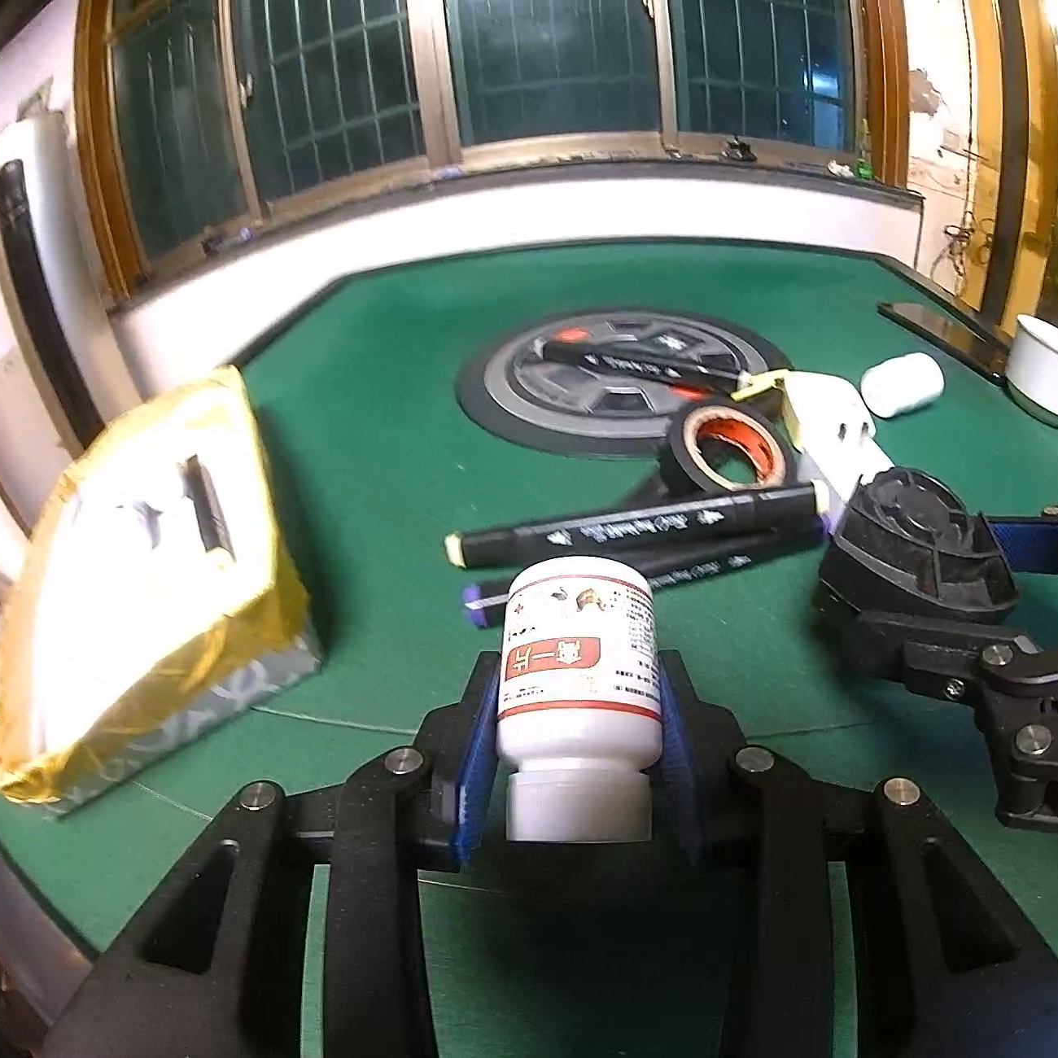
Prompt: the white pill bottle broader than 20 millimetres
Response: yes

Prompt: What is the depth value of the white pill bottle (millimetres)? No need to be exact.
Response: 95 millimetres

